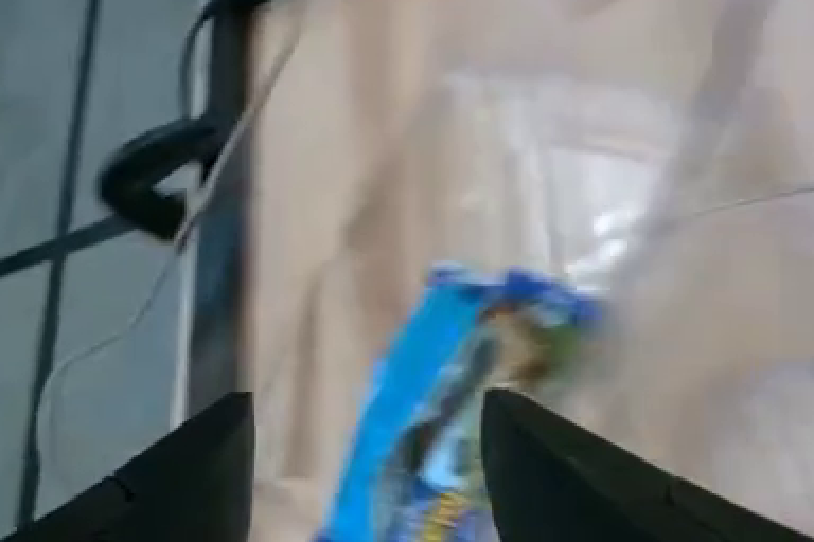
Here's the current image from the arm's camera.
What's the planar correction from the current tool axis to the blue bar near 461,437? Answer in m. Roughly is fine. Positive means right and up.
(0.04, -0.07)
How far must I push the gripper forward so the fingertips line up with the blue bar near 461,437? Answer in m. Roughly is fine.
0.12
